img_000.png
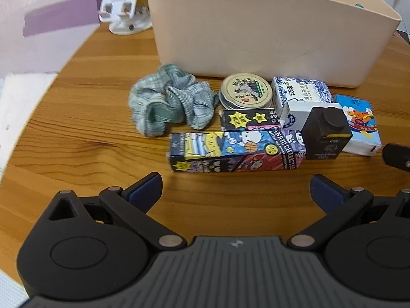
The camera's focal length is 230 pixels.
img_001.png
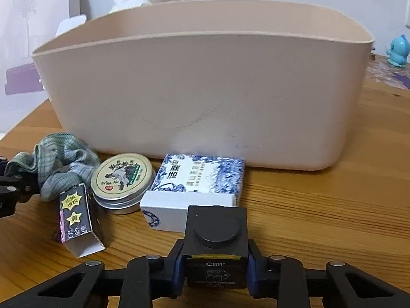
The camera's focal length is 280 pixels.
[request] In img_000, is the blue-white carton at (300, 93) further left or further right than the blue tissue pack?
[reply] left
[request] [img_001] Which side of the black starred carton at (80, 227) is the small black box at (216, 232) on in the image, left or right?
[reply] right
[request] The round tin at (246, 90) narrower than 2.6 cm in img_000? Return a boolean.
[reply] false
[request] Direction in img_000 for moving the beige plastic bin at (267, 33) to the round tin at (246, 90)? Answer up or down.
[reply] down
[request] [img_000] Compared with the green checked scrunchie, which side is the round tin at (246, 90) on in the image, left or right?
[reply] right
